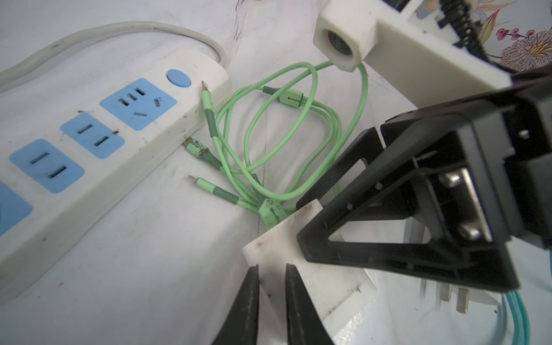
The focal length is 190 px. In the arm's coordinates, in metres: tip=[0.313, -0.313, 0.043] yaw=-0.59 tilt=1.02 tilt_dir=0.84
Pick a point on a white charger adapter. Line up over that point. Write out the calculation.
White charger adapter: pixel (323, 286)
Going straight down, the gripper lands at: (273, 277)
Error right in the picture ≈ 0.025 m
Error up in the picture ≈ -0.004 m
Picture right, in the arm's axes = (cos(yaw), sin(yaw)) = (cos(-0.59), sin(-0.59)) = (0.831, -0.556)
Picture up, in the arm's axes = (-sin(yaw), cos(yaw)) = (0.556, 0.831)
Move = error right × picture right + error up × picture up = 0.025 × (0.831, -0.556) + (-0.004) × (0.556, 0.831) = (0.019, -0.017) m
New position = tip + move = (0.313, -0.313) + (0.019, -0.017) = (0.332, -0.330) m
Distance to move = √(0.019² + (-0.017)²) = 0.025 m
Already lined up (within 0.02 m)? 0.025 ≥ 0.02, so no
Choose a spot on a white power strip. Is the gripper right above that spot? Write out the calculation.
White power strip: pixel (120, 191)
Going straight down, the gripper lands at: (273, 277)
Error right in the picture ≈ -0.092 m
Error up in the picture ≈ 0.046 m
Picture right, in the arm's axes = (cos(yaw), sin(yaw)) = (cos(-0.59), sin(-0.59)) = (0.831, -0.556)
Picture up, in the arm's axes = (-sin(yaw), cos(yaw)) = (0.556, 0.831)
Move = error right × picture right + error up × picture up = -0.092 × (0.831, -0.556) + 0.046 × (0.556, 0.831) = (-0.051, 0.089) m
New position = tip + move = (0.313, -0.313) + (-0.051, 0.089) = (0.262, -0.224) m
Distance to move = √((-0.051)² + 0.089²) = 0.103 m
Lined up (within 0.02 m)? 0.103 ≥ 0.02, so no
